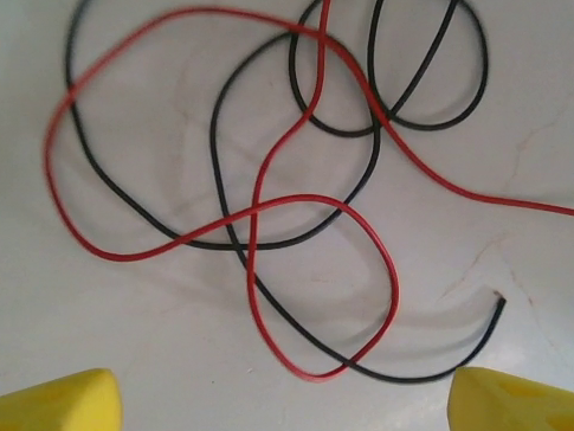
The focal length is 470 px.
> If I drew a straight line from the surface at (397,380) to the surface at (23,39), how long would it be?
The distance is about 23.8 centimetres.
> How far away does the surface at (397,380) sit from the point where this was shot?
22.2 centimetres, roughly.
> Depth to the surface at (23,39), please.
Estimated at 21.3 centimetres.
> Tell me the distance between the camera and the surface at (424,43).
About 22.9 centimetres.
